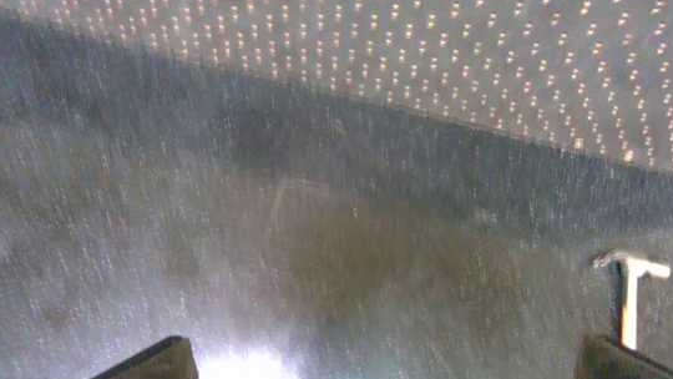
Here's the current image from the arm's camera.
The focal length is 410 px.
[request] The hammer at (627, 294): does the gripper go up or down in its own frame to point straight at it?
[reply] down
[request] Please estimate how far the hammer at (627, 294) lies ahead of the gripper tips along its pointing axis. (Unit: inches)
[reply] 8.3 in
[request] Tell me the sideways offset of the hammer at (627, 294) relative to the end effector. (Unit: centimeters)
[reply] right by 20.6 cm
